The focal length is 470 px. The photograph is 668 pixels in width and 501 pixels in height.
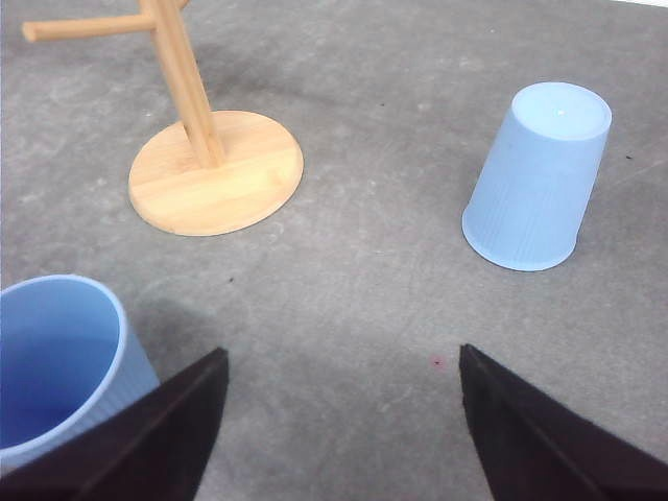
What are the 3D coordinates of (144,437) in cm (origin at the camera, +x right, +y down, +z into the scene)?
(-3.4, 3.2, 8.1)

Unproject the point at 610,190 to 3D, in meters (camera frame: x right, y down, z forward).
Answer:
(0.218, -0.048, 0.388)

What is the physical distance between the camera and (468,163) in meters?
0.42

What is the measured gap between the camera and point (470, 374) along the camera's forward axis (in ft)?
0.38

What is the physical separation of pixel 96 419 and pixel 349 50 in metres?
0.47

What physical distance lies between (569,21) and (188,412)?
0.62 meters

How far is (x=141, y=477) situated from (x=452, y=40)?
0.56 metres

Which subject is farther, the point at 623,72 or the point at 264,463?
the point at 623,72

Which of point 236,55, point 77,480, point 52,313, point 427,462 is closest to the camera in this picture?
point 77,480

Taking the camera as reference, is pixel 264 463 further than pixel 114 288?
No

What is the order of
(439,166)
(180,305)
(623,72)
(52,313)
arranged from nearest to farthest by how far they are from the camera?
(52,313), (180,305), (439,166), (623,72)

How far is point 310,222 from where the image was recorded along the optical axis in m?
0.38

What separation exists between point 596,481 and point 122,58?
2.055 feet

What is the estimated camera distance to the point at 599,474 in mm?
70

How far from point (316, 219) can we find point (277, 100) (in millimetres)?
173

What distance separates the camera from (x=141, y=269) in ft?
1.19

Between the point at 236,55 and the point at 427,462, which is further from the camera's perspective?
the point at 236,55

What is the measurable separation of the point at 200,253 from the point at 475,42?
0.39m

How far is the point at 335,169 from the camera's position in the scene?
42.0 cm

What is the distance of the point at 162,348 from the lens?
1.048ft

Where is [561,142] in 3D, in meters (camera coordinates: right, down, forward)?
(0.124, -0.061, 0.270)

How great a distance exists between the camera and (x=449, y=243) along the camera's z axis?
0.36m

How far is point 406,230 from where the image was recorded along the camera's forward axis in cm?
37.3
